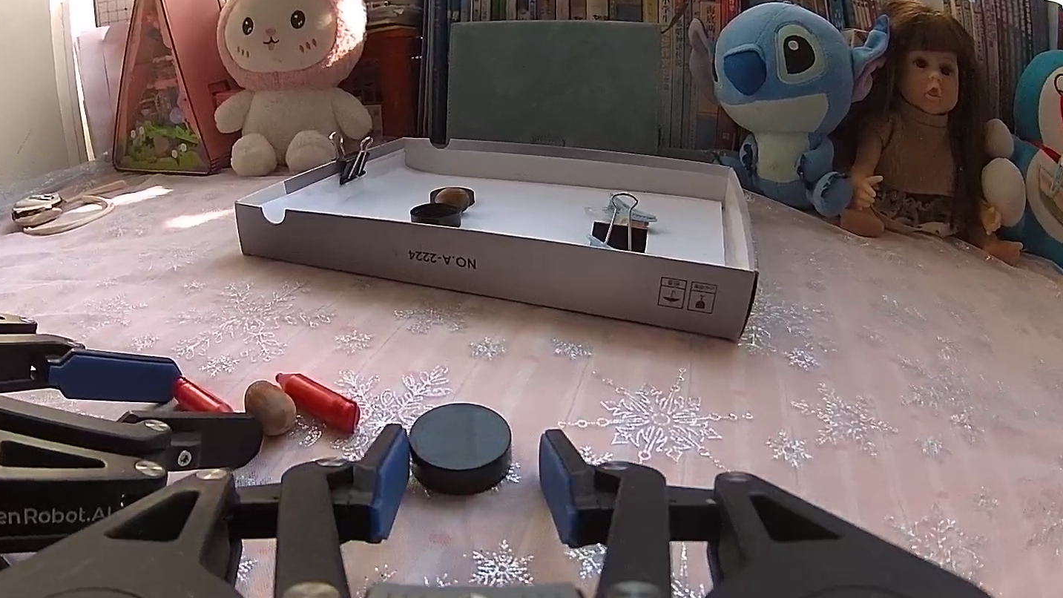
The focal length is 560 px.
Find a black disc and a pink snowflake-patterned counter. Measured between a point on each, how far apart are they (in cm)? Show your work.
Black disc: pixel (460, 447), depth ≈ 15.8 cm
Pink snowflake-patterned counter: pixel (853, 366), depth ≈ 21.7 cm
Difference across the image ≈ 18.5 cm
Depth difference = 21.7 − 15.8 = 5.9 cm
Total distance = √(difference across the image² + depth difference²) = √(18.5² + 5.9²) = 19.4 cm
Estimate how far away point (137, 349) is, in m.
0.236
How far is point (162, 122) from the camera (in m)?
0.563
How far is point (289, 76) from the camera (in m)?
0.506
